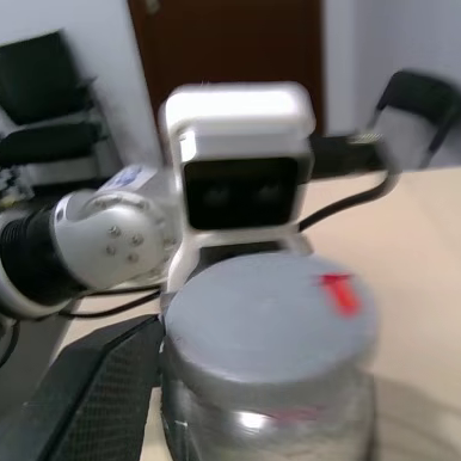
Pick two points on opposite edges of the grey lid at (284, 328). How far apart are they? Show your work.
Real span ≈ 4.5 cm
Edges: (169, 344), (375, 317)
Apparent span = sqrt((375 - 169)^2 + (344 - 317)^2) = 208 px
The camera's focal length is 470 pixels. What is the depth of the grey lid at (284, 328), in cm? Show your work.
Distance = focal length * real span / apparent span = 470 * 4.5 / 208 = 10.2 cm
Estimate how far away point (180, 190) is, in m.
0.159
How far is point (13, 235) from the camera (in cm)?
25.1
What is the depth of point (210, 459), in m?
0.104
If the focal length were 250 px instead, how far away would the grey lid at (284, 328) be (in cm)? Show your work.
Distance = focal length * real span / apparent span = 250 * 4.5 / 208 = 5.4 cm
